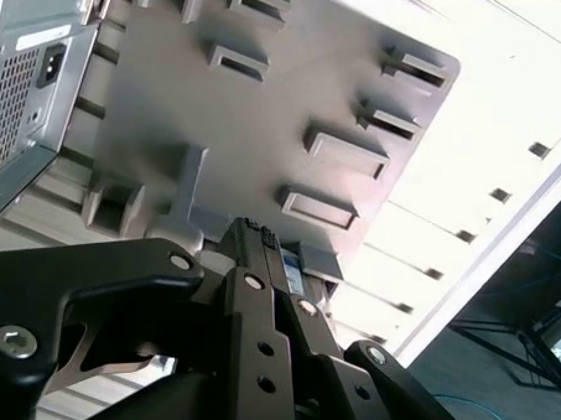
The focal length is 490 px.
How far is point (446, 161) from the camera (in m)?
0.361
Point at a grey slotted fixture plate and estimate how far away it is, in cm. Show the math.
Position in the image: (320, 102)
Edges: (108, 99), (423, 130)
Size in the image = sqrt((423 - 108)**2 + (130 - 99)**2) = 317 px
Physical size ~ 21.6 cm
Distance = focal length * physical size / size in the image = 490 * 21.6 / 317 = 33.4 cm
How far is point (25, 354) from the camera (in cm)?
7.3
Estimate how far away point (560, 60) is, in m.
0.322
